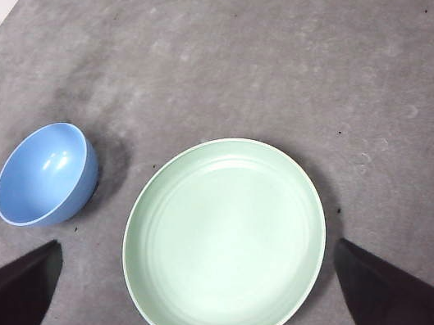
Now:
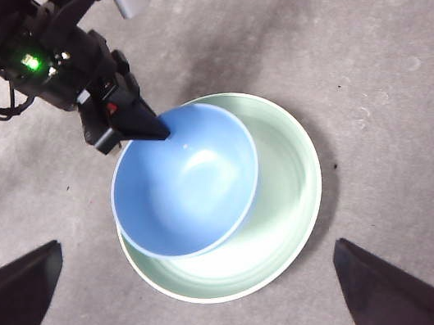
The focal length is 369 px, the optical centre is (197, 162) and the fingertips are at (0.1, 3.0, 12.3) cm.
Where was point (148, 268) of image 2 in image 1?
[154, 312]
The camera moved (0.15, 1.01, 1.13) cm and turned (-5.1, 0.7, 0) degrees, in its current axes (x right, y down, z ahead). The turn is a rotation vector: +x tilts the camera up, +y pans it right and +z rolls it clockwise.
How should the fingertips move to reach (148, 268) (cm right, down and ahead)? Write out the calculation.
Same point in image 1: (154, 312)
Lens distortion: small
Without the rotation = (154, 312) rotated by (5.1, -0.7, 0) degrees = (151, 275)
Shift in y = 275 − 268 = 7 px, too small to triangulate
Estimated depth ≈ 34.4 cm
Right of the camera = (x − centre x) × depth ÷ focal length = (148 − 197) × 34.4 ÷ 369 = -4.6 cm
Down from the camera = (y − centre y) × depth ÷ focal length = (268 − 162) × 34.4 ÷ 369 = 9.9 cm
Offset = (right, down, depth) − fingertips = (-4.6, 9.9, 34.4) − (0.1, 3.0, 12.3) = (-4.7, 6.9, 22.1) cm
Between the fingers? no
